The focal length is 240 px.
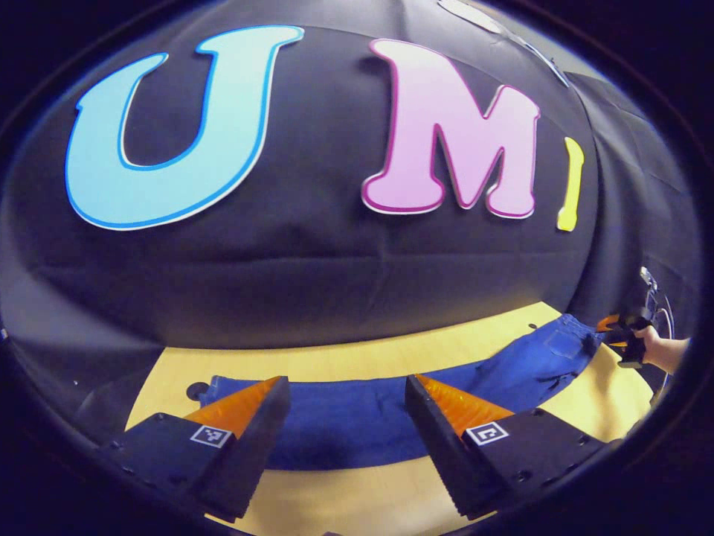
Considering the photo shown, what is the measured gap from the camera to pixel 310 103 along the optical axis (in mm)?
191

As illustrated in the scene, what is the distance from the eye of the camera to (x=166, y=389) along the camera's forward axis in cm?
29.5

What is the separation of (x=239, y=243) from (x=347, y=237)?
13.5 centimetres

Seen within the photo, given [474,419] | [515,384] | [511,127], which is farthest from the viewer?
[515,384]

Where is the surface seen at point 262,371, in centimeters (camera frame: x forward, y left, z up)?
(40.5, 18.5, -23.2)

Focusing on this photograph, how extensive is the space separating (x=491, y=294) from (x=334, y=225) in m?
0.412

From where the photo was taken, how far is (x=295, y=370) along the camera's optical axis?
1.373 ft

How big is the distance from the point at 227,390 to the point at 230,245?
0.314 meters

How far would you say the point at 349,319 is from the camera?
420 millimetres

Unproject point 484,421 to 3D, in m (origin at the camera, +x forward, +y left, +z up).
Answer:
(0.073, -0.058, -0.076)

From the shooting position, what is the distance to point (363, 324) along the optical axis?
17.36 inches

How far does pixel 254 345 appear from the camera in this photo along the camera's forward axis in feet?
1.386

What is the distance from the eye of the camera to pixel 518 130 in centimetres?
25.7

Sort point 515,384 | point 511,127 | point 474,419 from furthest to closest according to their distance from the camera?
point 515,384 > point 511,127 > point 474,419

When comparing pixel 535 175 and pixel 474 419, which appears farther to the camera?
pixel 535 175

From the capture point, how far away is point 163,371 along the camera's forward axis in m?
0.335

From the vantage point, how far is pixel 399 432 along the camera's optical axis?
29.3 cm

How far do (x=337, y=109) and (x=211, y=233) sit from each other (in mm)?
214

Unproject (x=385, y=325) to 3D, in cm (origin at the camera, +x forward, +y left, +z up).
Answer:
(46.1, -5.8, -13.1)

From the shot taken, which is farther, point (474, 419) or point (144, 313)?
point (144, 313)

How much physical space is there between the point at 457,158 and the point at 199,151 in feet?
1.020

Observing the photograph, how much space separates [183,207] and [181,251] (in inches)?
2.74
